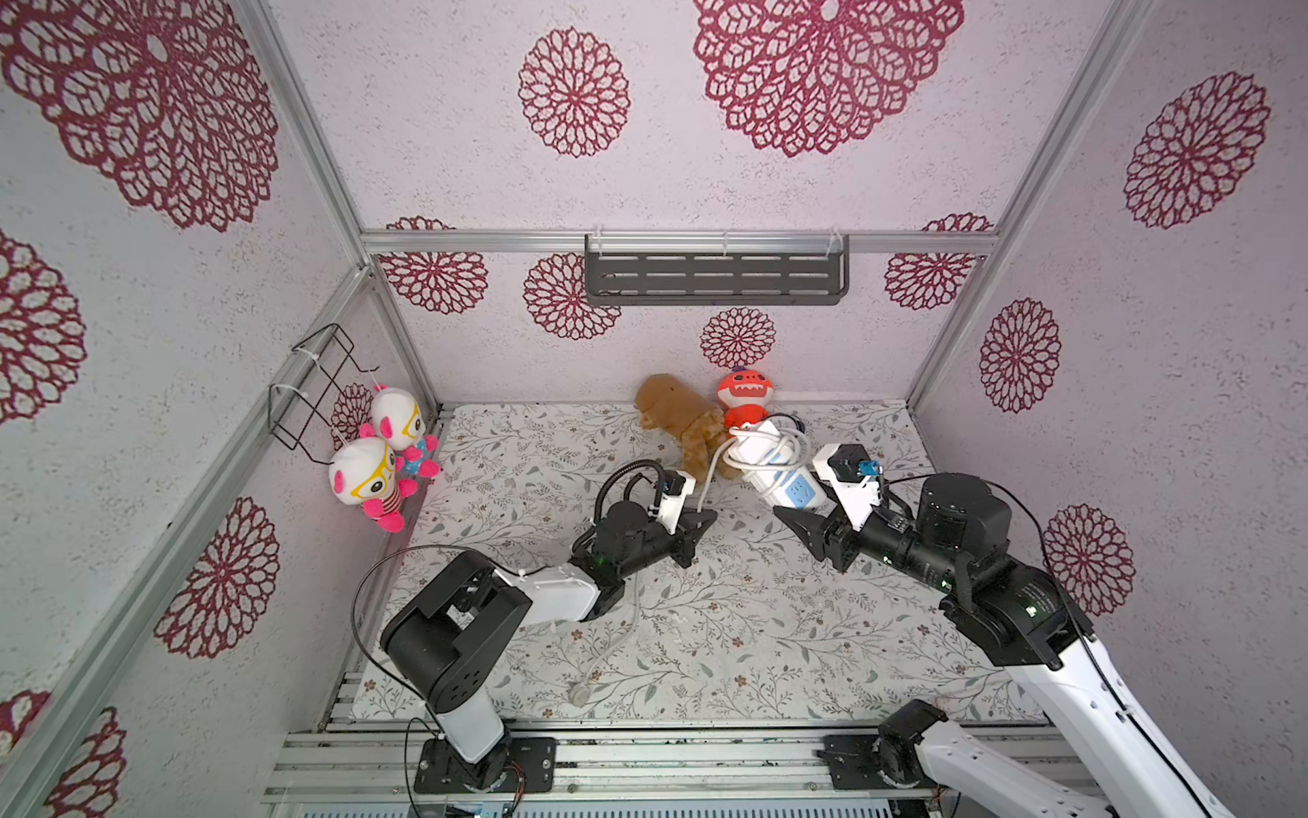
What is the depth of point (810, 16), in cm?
71.3
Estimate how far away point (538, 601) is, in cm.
54.8
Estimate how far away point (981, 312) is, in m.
1.042
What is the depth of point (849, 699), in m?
0.821
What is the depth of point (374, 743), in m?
0.786
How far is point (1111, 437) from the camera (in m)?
0.752
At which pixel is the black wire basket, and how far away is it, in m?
(325, 358), 0.820 m
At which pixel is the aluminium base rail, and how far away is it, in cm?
(776, 769), 76.7 cm
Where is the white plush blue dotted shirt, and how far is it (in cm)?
(398, 422), 96.0 cm
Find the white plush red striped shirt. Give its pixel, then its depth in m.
(364, 472), 0.860 m
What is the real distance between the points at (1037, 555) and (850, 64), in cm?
86.0
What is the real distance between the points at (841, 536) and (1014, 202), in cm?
78.0
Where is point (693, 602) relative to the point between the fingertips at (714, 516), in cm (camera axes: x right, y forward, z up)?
-2.9, 7.4, -16.5
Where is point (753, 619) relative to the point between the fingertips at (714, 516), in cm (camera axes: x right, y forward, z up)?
7.5, 5.5, -19.1
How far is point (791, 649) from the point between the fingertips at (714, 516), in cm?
27.0
